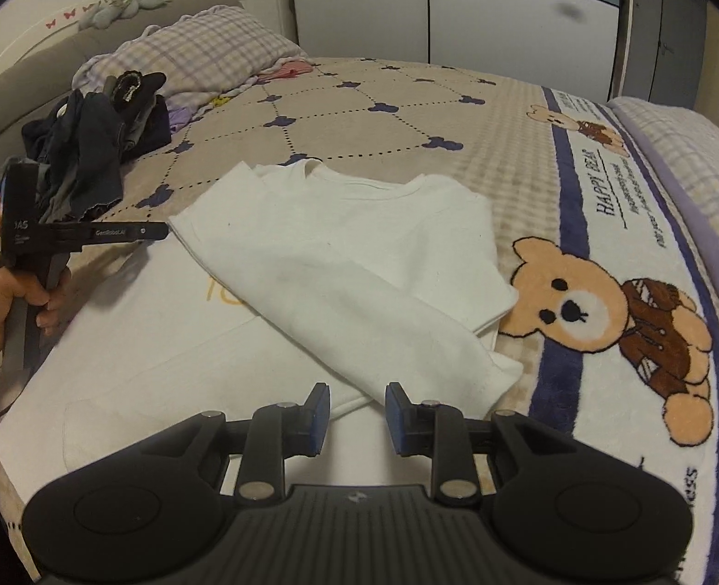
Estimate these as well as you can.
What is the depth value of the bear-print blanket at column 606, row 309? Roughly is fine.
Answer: 0.23 m or so.
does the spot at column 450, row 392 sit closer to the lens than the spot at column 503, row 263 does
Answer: Yes
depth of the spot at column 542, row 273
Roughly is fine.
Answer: Looks like 0.26 m.
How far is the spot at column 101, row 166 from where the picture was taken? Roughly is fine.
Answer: Somewhere near 0.42 m.
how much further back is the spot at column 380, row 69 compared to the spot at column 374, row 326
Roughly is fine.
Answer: That's about 0.70 m.
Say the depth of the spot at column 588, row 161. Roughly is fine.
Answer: Maybe 0.45 m.
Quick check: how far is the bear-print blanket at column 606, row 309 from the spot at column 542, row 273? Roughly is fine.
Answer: Approximately 0.07 m.
